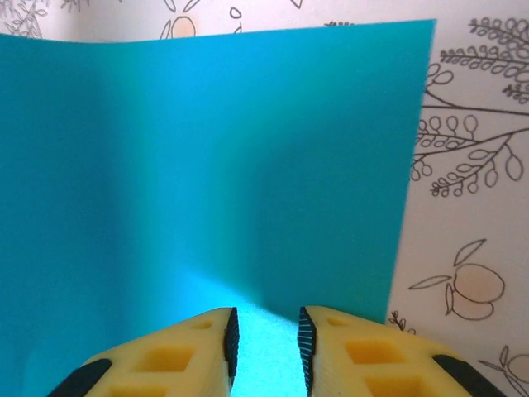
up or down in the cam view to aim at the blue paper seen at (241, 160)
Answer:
up
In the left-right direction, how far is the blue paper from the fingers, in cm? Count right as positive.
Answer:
-0.8
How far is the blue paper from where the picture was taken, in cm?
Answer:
9.2
